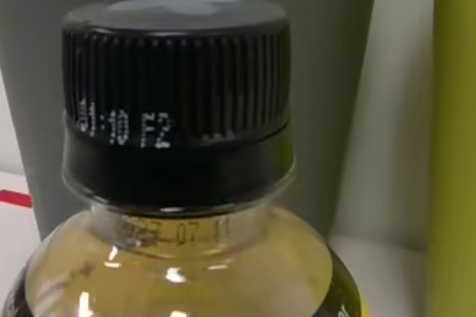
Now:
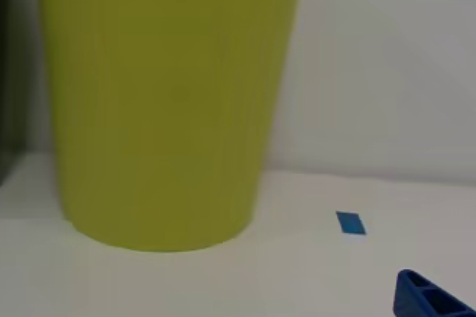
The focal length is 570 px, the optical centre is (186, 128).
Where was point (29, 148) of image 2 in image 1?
[340, 226]
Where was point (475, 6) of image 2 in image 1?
out of view
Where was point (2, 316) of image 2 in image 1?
out of view
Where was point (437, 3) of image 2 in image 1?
out of view
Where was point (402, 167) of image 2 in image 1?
out of view
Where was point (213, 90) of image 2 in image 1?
out of view
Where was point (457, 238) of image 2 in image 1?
out of view
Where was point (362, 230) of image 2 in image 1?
out of view
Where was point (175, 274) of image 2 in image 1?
out of view
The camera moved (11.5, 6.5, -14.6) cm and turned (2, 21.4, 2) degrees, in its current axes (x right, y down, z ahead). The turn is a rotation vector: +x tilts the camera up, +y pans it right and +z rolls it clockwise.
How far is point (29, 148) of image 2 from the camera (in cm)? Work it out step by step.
In image 1: (340, 226)
Lens distortion: small
Without the rotation = (340, 226) rotated by (-2, -21.4, -2) degrees = (127, 242)
Disparity in x = 127 − 29 = 98 px
Pixels from centre = 127 − 186 = -59 px
Depth = (focal length × move right − pixels from centre × move ahead) ÷ disparity = (570 × 11.5 − (-59) × (-14.6)) ÷ 98 = (6555 − 861.4) ÷ 98 = 5693.6 ÷ 98 = 58.1 cm
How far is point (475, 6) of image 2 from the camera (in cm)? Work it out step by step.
In image 1: out of view, so can't triangulate
Depth by eye ≈ 50.3 cm
